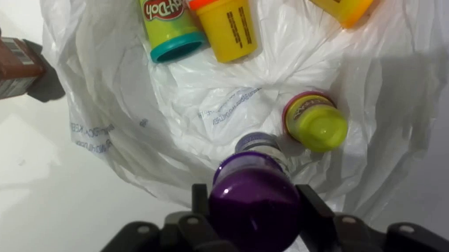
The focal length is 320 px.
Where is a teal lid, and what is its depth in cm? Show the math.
Location: (184, 44)
Edges: (151, 58), (204, 37)
Size in pixels = sqrt((204 - 151)**2 + (58 - 37)**2) = 57 px
Physical size ~ 4.8 cm
Depth = focal length * physical size / size in pixels = 320 * 4.8 / 57 = 26.9 cm
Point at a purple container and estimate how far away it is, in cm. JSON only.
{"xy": [255, 203], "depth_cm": 14.3}
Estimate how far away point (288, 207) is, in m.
0.142
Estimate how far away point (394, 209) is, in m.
0.340
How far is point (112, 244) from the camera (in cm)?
10.9
